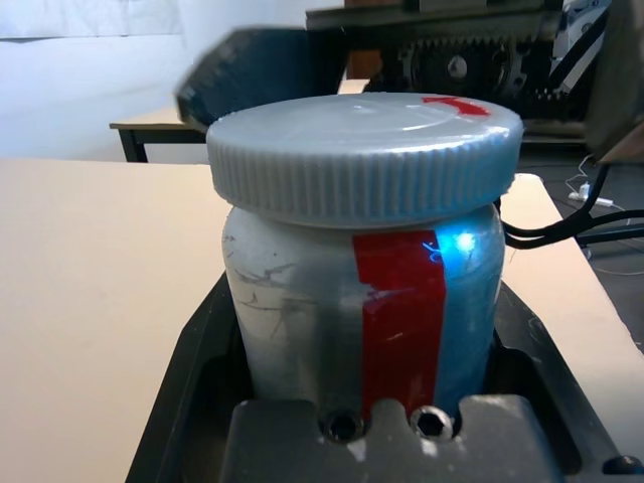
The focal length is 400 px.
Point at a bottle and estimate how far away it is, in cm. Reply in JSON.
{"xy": [363, 230], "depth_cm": 6.2}
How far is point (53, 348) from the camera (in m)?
0.274
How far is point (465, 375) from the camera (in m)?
0.076
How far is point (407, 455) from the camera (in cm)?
5.5
